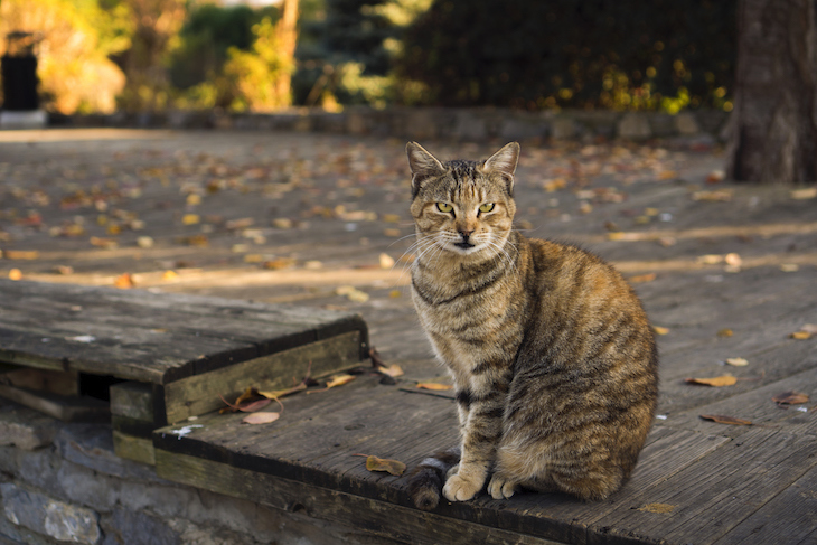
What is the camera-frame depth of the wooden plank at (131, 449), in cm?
316.0
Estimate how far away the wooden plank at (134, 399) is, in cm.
313.9
